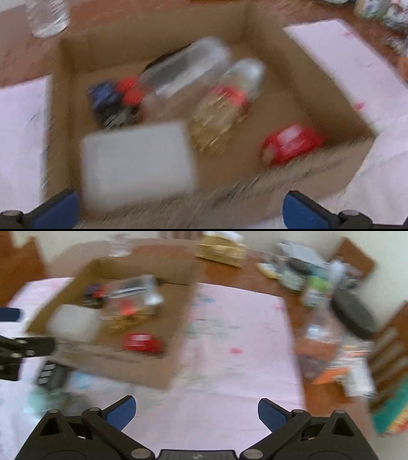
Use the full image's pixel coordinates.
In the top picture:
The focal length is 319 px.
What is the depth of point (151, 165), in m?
0.237
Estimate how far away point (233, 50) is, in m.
0.413
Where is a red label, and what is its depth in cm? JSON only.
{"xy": [232, 96], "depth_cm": 27.7}
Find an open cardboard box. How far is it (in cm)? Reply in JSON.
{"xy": [326, 168], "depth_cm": 21.9}
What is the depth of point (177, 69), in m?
0.307
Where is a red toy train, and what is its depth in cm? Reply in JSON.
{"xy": [290, 143], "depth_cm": 26.1}
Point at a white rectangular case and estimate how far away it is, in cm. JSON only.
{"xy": [138, 164], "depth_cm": 23.7}
